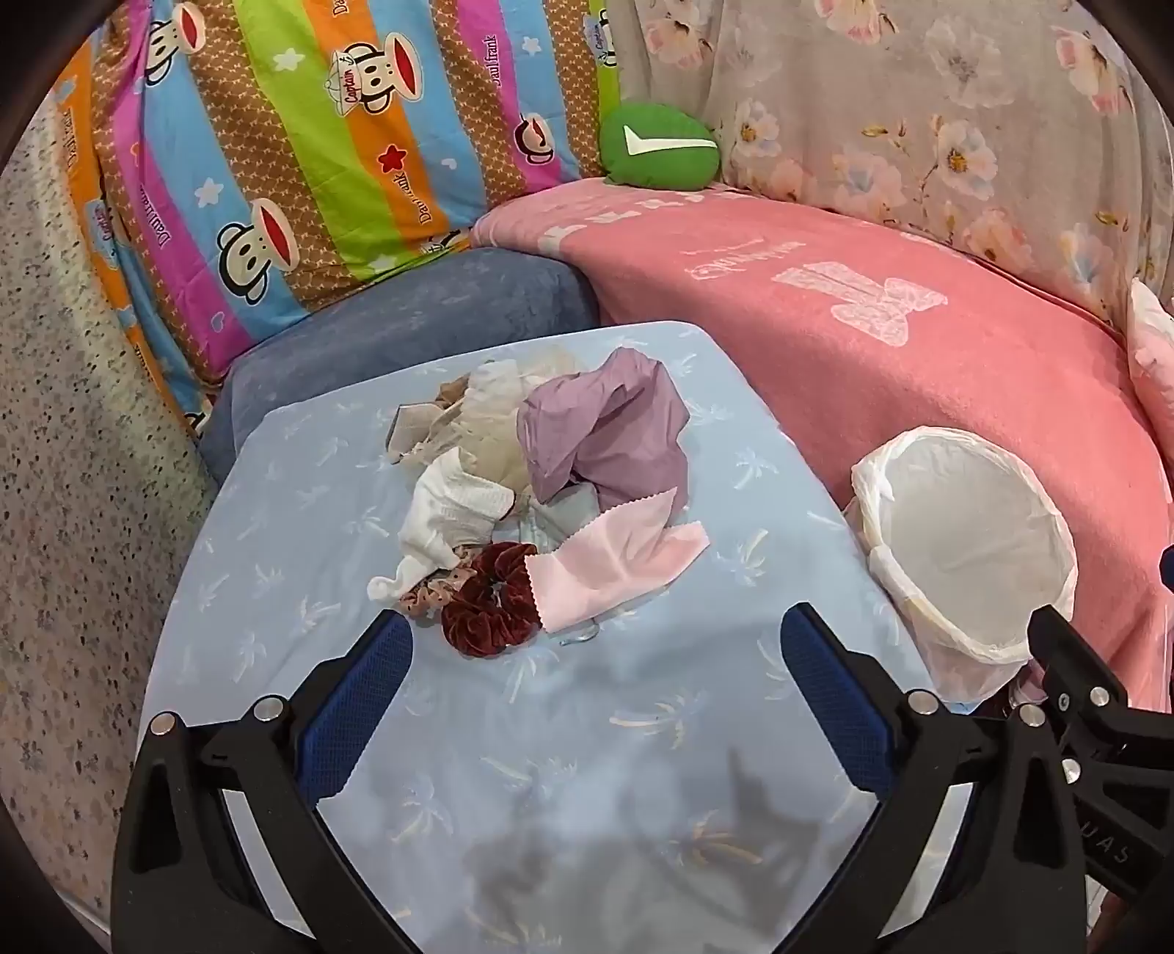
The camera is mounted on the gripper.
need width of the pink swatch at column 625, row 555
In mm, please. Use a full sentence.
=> For the pink swatch at column 625, row 555, the width is 56 millimeters.
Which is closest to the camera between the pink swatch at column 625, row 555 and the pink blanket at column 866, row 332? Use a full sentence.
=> Between the pink swatch at column 625, row 555 and the pink blanket, the lens is nearest to the pink swatch.
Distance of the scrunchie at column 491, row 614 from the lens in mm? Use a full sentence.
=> From where the picture was taken, the scrunchie at column 491, row 614 is about 277 millimeters away.
